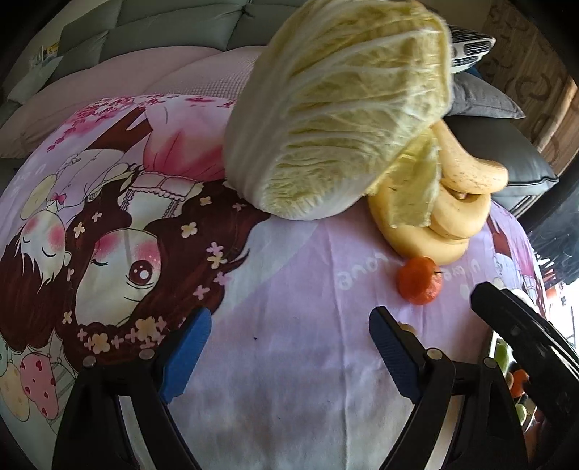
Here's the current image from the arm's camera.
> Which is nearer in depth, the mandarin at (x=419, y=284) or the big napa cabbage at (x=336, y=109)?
big napa cabbage
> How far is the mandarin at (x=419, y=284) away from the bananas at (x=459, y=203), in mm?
88
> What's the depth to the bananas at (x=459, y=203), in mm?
155
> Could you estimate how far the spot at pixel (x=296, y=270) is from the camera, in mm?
157
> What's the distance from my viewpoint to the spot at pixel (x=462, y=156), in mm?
124
